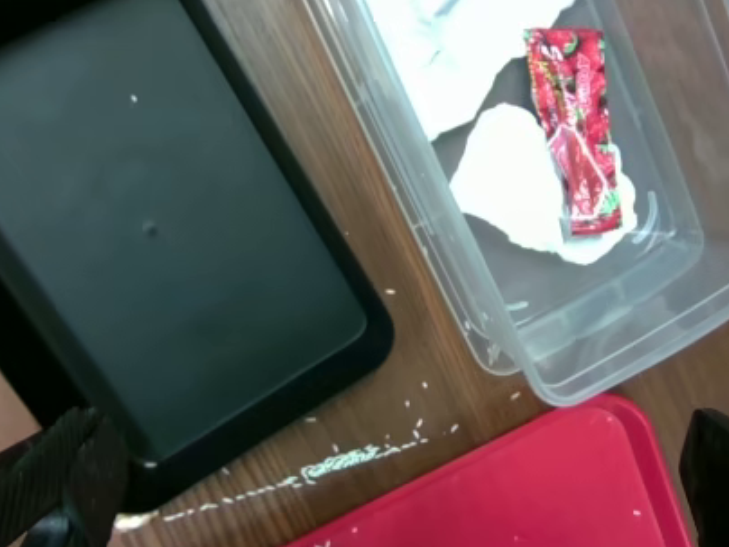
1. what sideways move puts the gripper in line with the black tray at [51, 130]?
left 7.8 inches
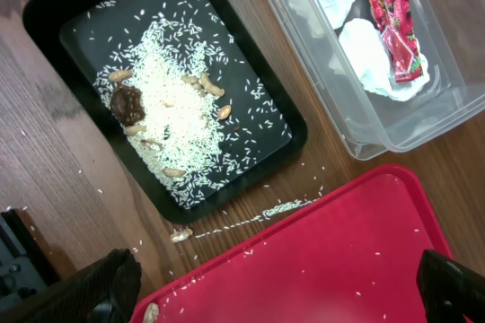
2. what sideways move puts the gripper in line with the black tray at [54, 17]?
left 9.4 inches
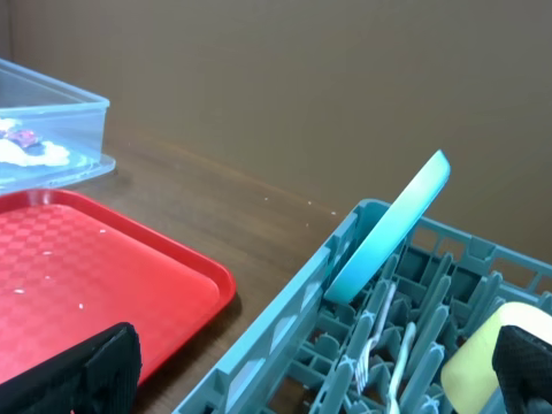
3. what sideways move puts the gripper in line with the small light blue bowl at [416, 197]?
right 3.1 inches
